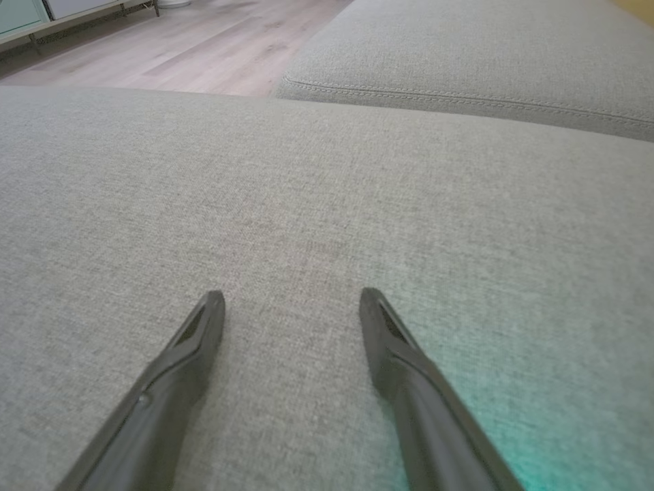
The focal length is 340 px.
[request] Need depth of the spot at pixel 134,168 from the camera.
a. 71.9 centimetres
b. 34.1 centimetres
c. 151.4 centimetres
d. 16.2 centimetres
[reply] d
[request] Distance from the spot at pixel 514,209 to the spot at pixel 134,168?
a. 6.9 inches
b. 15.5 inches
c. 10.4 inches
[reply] a
